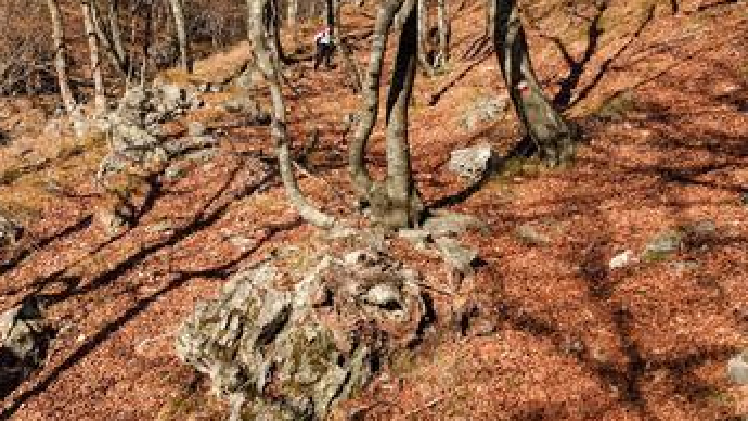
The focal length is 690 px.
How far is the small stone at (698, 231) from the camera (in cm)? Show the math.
Endpoints: (684, 232), (716, 228)
Real size ≈ 36.7 cm
Size in pixels = √((716 - 684)² + (232 - 228)²) = 32 px
Depth = focal length · real size / size in pixels = 690 · 36.7 / 32 = 791.3 cm
